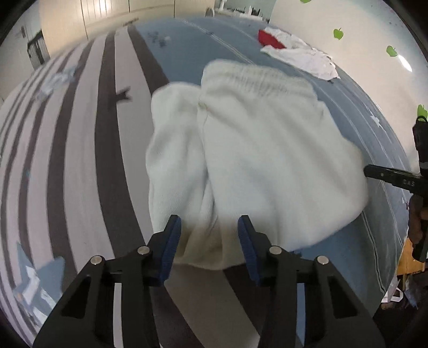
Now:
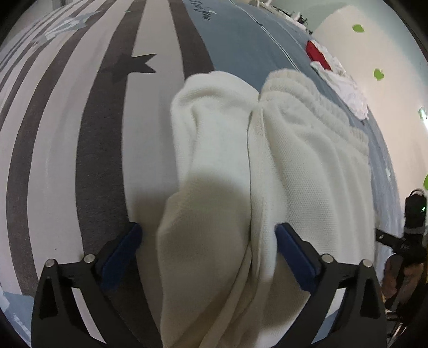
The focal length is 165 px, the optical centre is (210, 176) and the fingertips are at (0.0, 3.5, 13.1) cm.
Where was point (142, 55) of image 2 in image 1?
[122, 91]
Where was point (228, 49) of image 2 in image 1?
[182, 67]
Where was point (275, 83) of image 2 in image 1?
[207, 73]
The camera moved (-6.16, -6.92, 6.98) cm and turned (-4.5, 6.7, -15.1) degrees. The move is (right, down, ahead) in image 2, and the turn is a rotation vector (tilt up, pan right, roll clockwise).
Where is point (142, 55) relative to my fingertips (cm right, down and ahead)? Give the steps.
Same point in image 1: (122, 91)
Lens distortion: too large to triangulate
Depth by eye: about 15.4 cm
Right of the camera: about -8.7 cm
Down from the camera: about -15.5 cm
From the fingertips = (right, down, depth) - fingertips = (-8.7, -15.5, 15.4) - (0.0, 3.5, 13.1) = (-8.7, -19.0, 2.3) cm
Would closing now pinch that exact spot? no
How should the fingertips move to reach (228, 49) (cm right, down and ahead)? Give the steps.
Same point in image 1: (182, 67)
Lens distortion: too large to triangulate
Depth by eye: about 21.2 cm
Right of the camera: about 3.0 cm
Down from the camera: about -20.9 cm
From the fingertips = (right, down, depth) - fingertips = (3.0, -20.9, 21.2) - (0.0, 3.5, 13.1) = (3.0, -24.4, 8.1) cm
Would closing now pinch that exact spot? no
